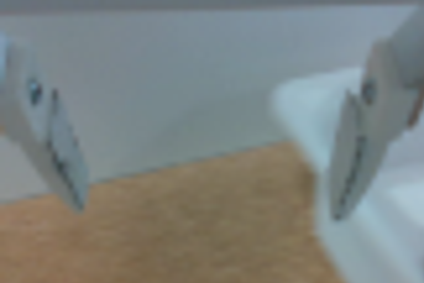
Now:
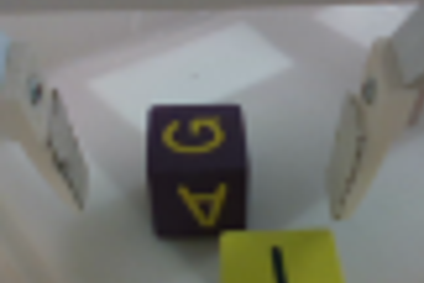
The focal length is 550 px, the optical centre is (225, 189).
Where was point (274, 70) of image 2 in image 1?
out of view
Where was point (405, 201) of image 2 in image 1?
out of view
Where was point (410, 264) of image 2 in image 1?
out of view
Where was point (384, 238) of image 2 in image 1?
out of view
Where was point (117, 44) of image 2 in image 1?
[406, 165]
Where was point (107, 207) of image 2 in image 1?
[408, 266]
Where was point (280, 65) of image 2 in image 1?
out of view
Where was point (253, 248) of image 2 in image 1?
out of view
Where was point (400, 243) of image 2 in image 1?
out of view
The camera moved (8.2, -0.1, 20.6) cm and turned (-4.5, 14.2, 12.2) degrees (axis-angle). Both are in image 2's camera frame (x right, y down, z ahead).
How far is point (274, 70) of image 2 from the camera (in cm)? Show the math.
Match in image 1: out of view, so can't triangulate
Depth ≈ 28.2 cm
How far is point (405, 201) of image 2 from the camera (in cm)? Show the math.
Match in image 1: out of view, so can't triangulate
Depth ≈ 21.9 cm
